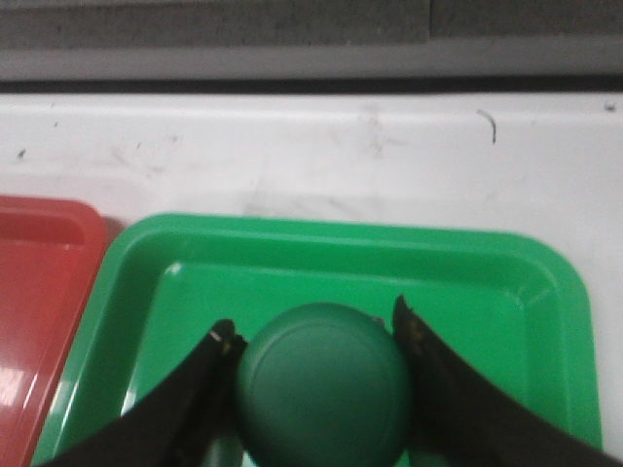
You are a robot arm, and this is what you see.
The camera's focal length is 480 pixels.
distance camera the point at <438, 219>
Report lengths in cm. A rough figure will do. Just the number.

28

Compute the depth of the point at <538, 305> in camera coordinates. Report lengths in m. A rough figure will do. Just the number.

0.24

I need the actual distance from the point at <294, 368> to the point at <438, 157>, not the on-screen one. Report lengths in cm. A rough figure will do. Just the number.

24

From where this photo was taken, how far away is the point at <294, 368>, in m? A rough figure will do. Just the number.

0.09

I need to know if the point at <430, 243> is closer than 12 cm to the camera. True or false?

False.

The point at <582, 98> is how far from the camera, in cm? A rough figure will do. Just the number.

30

